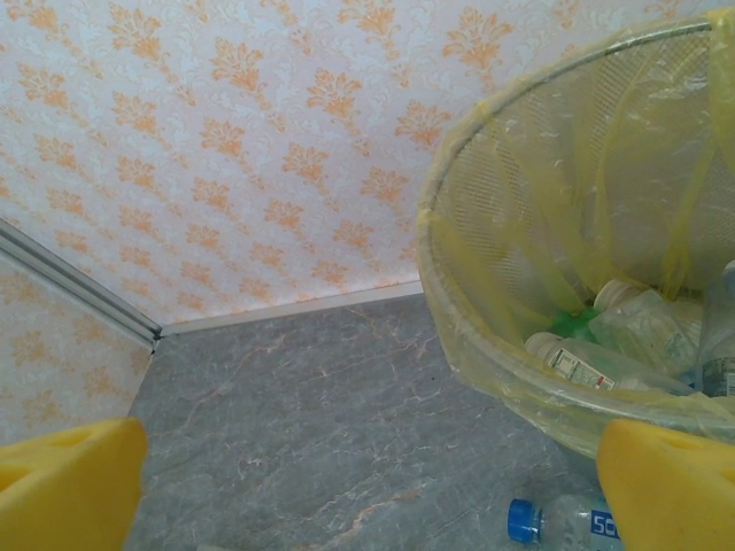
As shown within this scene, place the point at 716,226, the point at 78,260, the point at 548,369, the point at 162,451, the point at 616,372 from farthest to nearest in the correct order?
the point at 78,260, the point at 162,451, the point at 716,226, the point at 616,372, the point at 548,369

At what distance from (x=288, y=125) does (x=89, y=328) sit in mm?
562

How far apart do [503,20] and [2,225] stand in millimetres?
731

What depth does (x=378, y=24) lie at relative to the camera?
383mm

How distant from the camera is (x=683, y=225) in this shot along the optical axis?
14.64 inches

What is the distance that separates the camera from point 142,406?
2.380 feet

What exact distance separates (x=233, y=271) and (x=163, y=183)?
179 millimetres

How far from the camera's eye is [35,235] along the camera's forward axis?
0.686m

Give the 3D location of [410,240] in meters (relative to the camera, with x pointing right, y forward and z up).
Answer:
(0.050, 0.591, 0.041)

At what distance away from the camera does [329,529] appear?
476 mm

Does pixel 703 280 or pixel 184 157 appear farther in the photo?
pixel 184 157

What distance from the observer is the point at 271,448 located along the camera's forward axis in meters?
0.569

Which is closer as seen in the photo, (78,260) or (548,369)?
(548,369)

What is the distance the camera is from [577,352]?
331 millimetres

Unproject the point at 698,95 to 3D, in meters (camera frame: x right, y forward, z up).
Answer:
(0.216, 0.294, 0.116)

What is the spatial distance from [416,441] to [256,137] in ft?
1.240

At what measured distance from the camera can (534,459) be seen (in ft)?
1.410

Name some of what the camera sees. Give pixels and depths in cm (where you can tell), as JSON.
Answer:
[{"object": "blue-capped bottle", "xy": [551, 522], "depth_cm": 35.7}, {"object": "bin", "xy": [597, 344]}]
